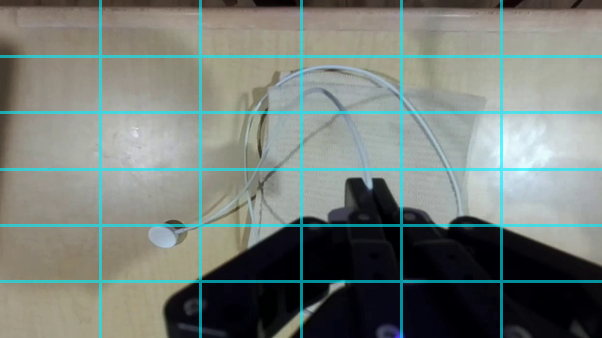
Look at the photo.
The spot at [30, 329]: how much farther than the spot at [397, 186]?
6.8 cm.
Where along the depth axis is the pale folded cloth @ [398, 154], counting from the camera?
32.1 cm.
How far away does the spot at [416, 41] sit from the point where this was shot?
32.1 cm.
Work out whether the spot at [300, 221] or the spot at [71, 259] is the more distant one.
The spot at [71, 259].
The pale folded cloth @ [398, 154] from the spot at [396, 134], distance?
1.8 cm.
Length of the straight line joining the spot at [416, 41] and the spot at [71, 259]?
41.1 cm.
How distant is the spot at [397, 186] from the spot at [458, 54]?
13.1 cm.
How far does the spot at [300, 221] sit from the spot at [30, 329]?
42.8 cm.
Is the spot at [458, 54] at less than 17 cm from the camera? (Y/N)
N.
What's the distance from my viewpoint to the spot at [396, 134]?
31.9 cm.
